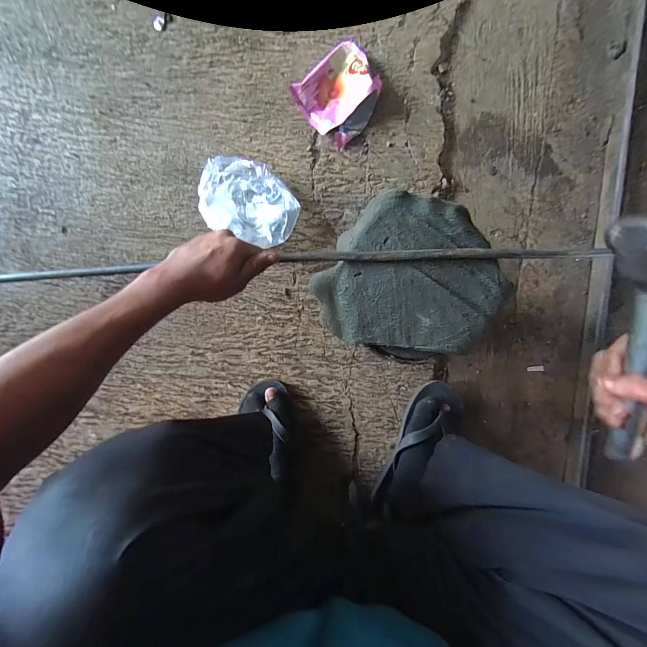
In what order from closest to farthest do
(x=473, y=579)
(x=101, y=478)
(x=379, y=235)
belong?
(x=101, y=478) → (x=473, y=579) → (x=379, y=235)

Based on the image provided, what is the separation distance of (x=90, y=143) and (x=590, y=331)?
1.055m

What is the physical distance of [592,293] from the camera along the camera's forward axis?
1.904ft

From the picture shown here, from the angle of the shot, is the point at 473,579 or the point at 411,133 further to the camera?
the point at 411,133

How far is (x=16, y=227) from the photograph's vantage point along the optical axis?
60.9 cm

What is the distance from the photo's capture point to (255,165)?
1.868 ft

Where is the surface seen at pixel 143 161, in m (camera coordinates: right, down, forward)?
(-0.363, -0.327, 0.606)

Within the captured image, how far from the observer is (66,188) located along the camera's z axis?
608 mm

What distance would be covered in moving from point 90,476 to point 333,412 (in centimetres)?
43.8

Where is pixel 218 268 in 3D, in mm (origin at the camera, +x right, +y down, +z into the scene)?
(-118, -62, 340)

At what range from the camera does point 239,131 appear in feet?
1.956

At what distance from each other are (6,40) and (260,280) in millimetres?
724

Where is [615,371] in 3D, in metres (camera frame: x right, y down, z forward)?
(0.286, 0.047, 0.296)

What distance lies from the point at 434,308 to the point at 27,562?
390 mm

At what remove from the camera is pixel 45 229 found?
0.606 meters

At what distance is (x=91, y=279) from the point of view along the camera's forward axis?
60.7 centimetres

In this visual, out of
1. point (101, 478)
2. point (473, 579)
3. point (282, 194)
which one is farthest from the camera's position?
point (282, 194)

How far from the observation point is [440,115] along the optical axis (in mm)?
585

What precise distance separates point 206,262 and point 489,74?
2.224 feet

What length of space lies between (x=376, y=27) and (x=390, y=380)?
692mm

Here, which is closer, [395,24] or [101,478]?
[101,478]

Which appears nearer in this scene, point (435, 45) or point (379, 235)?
point (379, 235)

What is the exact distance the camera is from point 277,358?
23.11 inches
